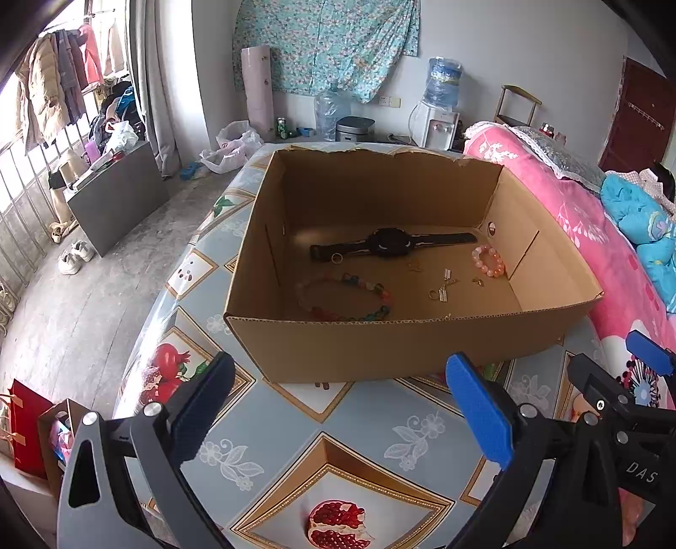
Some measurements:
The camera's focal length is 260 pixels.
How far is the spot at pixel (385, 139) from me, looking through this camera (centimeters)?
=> 175.3
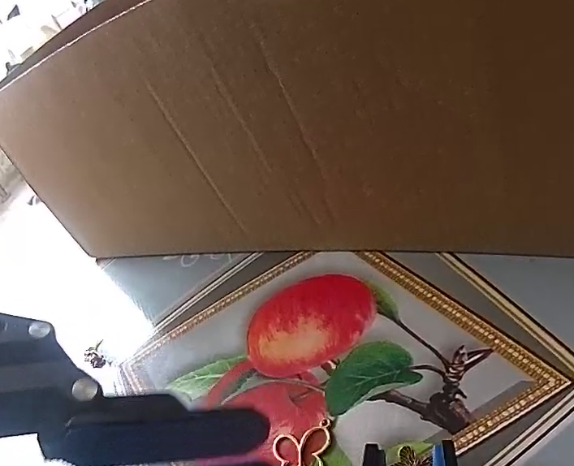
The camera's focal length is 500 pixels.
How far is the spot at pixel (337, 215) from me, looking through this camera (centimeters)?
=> 21.3
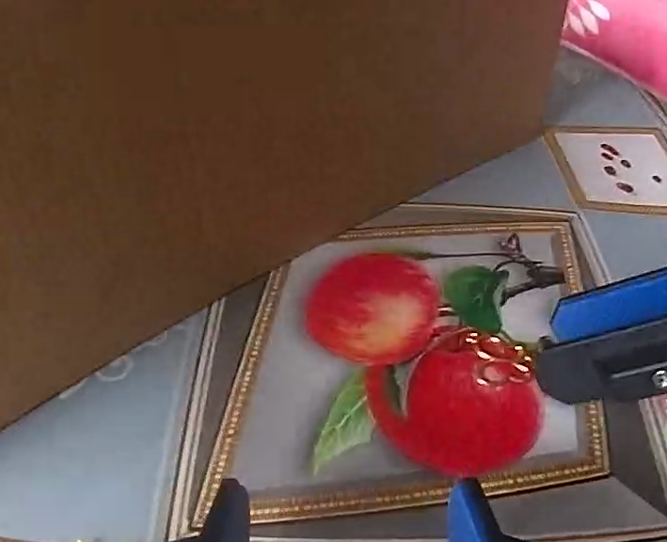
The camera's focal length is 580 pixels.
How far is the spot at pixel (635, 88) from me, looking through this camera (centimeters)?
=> 29.9
